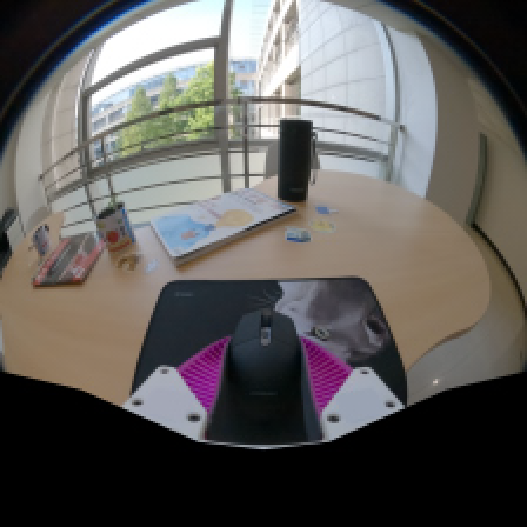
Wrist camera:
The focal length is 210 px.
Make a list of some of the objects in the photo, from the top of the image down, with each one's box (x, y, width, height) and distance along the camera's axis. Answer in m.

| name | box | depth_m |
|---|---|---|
| black cylindrical speaker | [278, 120, 35, 82] | 0.401 |
| white book | [151, 188, 145, 78] | 0.385 |
| patterned mug | [96, 205, 40, 47] | 0.313 |
| small sticker | [311, 219, 25, 14] | 0.416 |
| small sticker | [285, 226, 26, 16] | 0.385 |
| small sticker | [144, 259, 14, 14] | 0.310 |
| black mouse pad | [132, 278, 275, 127] | 0.236 |

